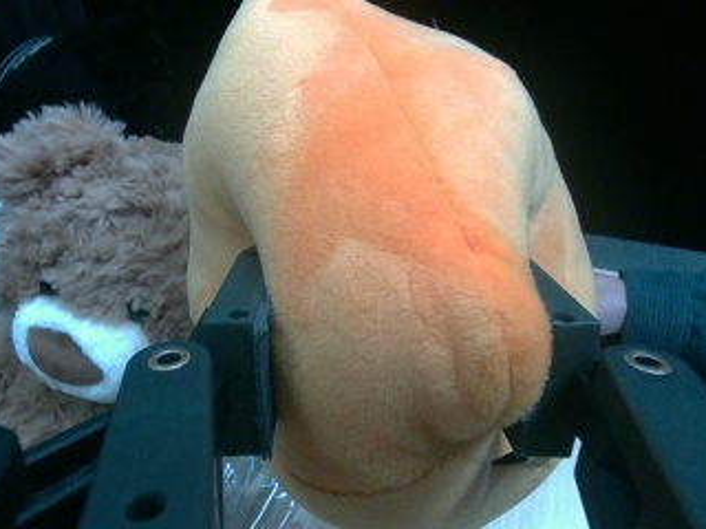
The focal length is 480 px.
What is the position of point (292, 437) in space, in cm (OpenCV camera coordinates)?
(-1.1, 3.1, 8.4)

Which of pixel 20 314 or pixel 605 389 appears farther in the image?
pixel 20 314

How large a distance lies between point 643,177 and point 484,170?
56.13 inches

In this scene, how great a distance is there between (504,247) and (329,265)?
29 millimetres

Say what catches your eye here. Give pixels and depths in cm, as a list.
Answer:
- orange plush toy (398, 241): 7.8 cm
- teddy bear (76, 287): 18.4 cm

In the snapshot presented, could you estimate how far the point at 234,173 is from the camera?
9.0 cm

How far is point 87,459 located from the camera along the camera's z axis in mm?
66

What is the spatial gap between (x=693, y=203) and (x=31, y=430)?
1.499 metres

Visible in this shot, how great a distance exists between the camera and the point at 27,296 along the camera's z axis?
19.2 centimetres

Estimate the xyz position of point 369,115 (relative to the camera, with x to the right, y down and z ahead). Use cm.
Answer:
(0.3, -2.7, 8.6)

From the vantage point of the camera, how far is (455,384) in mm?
73

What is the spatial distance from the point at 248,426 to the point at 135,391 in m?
0.022

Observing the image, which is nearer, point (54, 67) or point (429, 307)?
point (429, 307)

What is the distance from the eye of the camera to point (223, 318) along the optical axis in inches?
3.04

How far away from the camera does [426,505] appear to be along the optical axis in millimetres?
84

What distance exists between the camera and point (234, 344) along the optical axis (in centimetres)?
7.6

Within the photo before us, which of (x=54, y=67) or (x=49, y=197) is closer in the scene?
(x=49, y=197)

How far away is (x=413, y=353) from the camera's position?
75 mm
